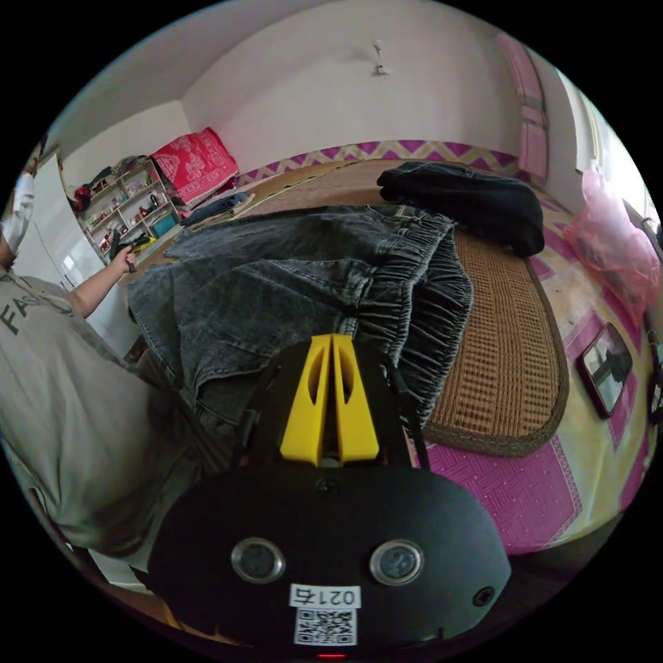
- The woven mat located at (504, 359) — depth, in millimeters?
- Maybe 177 millimeters.
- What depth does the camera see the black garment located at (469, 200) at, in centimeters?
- Around 27.4 centimeters.
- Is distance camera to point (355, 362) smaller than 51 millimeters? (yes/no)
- No
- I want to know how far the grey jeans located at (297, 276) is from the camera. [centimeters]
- Its depth is about 27.3 centimeters.
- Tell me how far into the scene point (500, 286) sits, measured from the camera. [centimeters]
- The camera is 23.7 centimeters from point (500, 286).
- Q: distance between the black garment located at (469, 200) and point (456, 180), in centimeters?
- My estimate is 6.6 centimeters.
